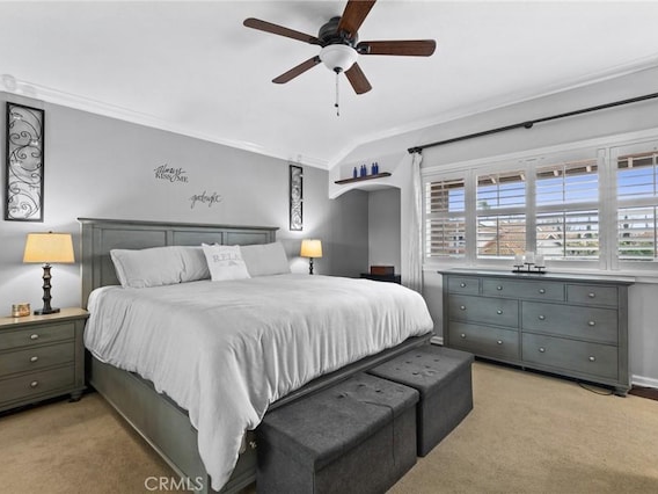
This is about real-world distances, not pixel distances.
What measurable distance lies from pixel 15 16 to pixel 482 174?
4374mm

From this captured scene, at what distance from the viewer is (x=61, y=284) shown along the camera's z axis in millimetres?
3084

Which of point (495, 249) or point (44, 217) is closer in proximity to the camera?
point (44, 217)

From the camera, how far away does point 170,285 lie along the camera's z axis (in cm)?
302

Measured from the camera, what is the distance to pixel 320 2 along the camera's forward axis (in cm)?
225

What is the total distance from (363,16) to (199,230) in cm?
285

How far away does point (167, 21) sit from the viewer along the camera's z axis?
7.81 ft

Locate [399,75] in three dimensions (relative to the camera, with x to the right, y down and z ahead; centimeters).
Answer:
(68, -165, 325)

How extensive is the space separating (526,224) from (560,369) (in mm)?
1503

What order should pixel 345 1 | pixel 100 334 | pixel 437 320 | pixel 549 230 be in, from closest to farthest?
1. pixel 345 1
2. pixel 100 334
3. pixel 549 230
4. pixel 437 320

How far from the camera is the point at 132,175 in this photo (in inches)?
139

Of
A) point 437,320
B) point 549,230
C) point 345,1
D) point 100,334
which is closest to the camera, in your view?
point 345,1

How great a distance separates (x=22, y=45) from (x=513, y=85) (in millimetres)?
4287

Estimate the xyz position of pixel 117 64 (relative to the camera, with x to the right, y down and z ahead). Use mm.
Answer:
(-1777, -1533, 2840)

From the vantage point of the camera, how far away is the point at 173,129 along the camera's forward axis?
3.85 meters

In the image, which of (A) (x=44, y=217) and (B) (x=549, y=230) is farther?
(B) (x=549, y=230)

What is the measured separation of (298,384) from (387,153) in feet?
12.4

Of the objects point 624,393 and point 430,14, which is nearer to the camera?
point 430,14

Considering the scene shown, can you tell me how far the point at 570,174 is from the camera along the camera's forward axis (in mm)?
3431

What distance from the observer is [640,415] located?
2.49 m

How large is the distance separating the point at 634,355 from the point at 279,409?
10.7 ft

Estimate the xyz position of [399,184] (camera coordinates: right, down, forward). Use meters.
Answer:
(0.98, -0.86, 4.71)

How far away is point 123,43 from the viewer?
2592mm
